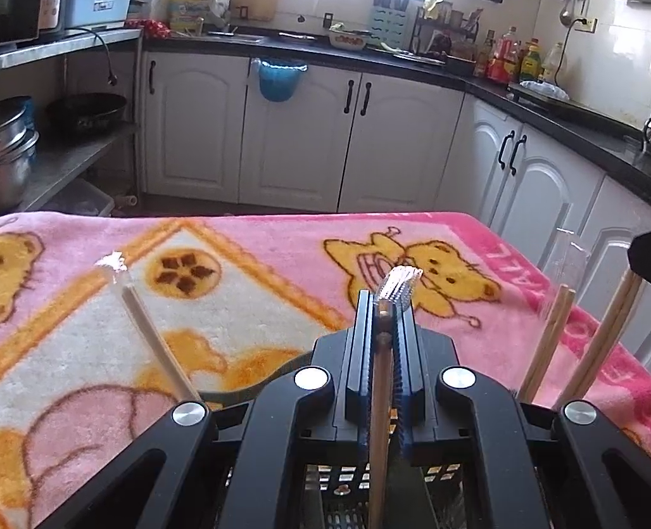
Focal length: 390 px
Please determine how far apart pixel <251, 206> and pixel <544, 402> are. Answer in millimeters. The distance separating pixel <251, 206> and pixel <544, 402> is roughly 1421mm.
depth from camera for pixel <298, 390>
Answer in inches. Pixel <298, 390> appears at a camera distance of 3.1in.
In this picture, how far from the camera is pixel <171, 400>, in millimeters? Pixel <171, 400> has a depth from the camera of 293mm.
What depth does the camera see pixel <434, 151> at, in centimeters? In camera coordinates, pixel <434, 151> has a depth of 146.2cm.
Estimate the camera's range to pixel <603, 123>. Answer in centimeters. Pixel <603, 123> has a depth from the camera of 91.0cm.
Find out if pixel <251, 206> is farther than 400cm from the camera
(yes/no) No.
